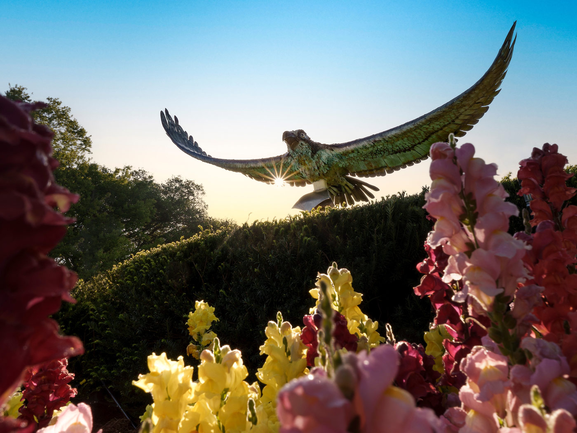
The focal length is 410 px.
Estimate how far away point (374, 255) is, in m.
3.57
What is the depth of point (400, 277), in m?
3.66
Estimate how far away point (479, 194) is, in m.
1.50
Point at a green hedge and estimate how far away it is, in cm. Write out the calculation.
Pixel: (247, 288)
Endpoints: (65, 331), (428, 230)
Span in the image = sqrt((428 - 65)^2 + (331 - 230)^2) = 377 px
Physical span: about 357.0 cm
Depth = focal length * physical span / span in the image = 410 * 357.0 / 377 = 388.2 cm
